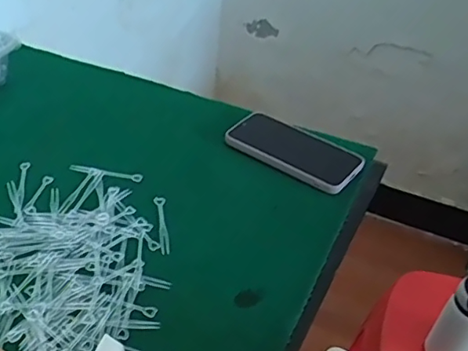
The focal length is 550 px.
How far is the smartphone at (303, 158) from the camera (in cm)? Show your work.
Edge pixels: (234, 124), (352, 178)
Physical size parallel to the image plane ≈ 15.6 cm
Size in pixels = √((352 − 234)² + (178 − 124)²) = 130 px
Distance from the camera = focal length × physical size / size in pixels = 550 × 15.6 / 130 = 66.0 cm
